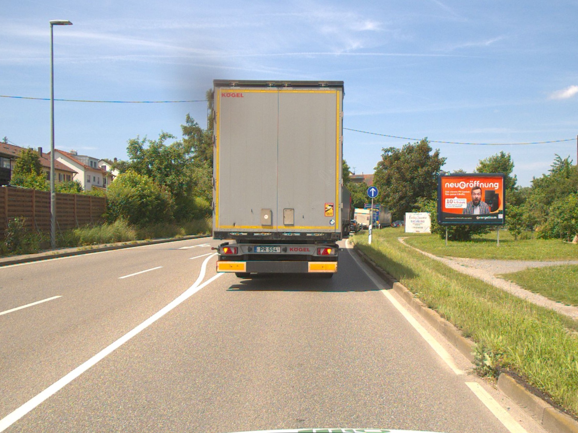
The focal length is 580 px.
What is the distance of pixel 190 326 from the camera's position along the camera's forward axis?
26.1ft

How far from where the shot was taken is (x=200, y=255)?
21.5 meters

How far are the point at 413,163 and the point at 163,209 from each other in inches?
1155

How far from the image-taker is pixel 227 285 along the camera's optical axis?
1177 cm

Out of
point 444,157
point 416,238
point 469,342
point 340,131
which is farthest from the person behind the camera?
point 444,157

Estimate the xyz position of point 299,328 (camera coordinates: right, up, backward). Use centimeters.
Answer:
(14, -143, -783)

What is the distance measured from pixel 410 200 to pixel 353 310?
157 feet

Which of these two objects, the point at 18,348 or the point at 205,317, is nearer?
the point at 18,348

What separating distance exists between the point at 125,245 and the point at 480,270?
1416 cm

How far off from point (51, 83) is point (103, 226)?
268 inches

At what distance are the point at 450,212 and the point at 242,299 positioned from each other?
81.3 feet

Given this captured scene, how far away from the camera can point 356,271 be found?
52.1 feet

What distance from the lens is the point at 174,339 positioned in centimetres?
731

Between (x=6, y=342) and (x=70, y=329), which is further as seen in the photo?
(x=70, y=329)

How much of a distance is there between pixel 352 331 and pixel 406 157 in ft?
167

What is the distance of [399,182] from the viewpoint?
186 ft

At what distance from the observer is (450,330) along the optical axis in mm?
7172

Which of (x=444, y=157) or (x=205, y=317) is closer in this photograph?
(x=205, y=317)

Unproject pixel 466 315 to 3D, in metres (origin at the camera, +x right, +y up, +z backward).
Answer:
(2.36, -1.26, -7.67)

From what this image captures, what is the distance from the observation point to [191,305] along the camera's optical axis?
984 centimetres

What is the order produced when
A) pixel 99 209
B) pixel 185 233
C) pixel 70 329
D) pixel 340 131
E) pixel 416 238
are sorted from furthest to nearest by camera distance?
1. pixel 416 238
2. pixel 185 233
3. pixel 99 209
4. pixel 340 131
5. pixel 70 329

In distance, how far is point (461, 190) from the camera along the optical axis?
3316cm

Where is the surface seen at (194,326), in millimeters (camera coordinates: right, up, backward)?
(-1281, -1423, -7986)
